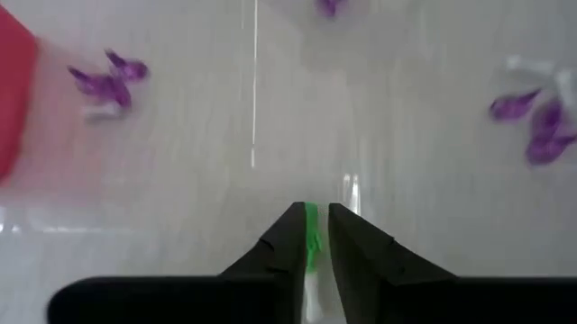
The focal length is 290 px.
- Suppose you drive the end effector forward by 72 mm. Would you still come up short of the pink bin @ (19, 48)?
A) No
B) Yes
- B)
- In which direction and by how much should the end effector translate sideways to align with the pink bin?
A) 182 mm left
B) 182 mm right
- A)
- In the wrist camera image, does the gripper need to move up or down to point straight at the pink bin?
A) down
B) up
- B)
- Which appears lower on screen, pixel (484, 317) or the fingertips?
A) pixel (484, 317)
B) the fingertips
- A)
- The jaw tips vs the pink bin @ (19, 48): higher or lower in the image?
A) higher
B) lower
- B)
